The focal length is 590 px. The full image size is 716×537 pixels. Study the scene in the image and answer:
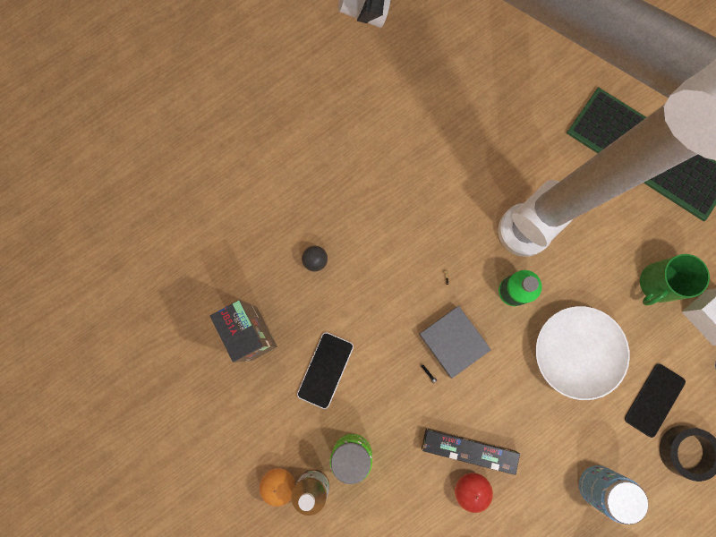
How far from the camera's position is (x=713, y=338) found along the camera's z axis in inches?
48.86

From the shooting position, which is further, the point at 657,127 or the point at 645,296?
the point at 645,296

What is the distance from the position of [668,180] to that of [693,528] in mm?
738

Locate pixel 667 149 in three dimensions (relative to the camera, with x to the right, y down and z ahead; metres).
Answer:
(0.347, -0.134, 0.660)

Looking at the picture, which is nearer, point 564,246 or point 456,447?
point 456,447

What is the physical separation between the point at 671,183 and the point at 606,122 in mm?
196

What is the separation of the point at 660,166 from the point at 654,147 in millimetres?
40

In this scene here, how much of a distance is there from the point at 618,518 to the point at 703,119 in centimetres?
81.0

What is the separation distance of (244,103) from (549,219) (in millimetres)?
743

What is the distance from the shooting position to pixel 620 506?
1085 mm

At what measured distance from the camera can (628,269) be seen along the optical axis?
4.242 ft

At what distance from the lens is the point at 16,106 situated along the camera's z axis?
1.381 m

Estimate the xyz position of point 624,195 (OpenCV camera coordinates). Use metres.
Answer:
(0.597, -0.163, 1.317)

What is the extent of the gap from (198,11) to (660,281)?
120.5cm

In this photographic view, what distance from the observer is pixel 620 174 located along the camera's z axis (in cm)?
77.2

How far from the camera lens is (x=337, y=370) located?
1269mm

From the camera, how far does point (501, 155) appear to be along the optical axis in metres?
1.337

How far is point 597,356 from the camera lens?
126.3 cm

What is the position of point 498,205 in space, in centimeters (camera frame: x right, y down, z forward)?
(31.7, -14.2, 132.0)

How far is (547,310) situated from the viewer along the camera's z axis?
4.215ft
